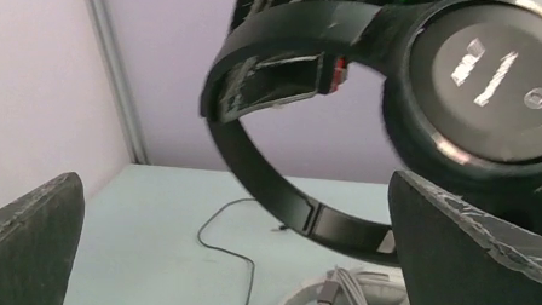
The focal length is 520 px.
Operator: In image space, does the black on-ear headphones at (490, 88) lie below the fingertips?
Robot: no
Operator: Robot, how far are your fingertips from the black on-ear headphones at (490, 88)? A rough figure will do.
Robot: ~3 in
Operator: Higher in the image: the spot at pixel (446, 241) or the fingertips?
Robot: the fingertips
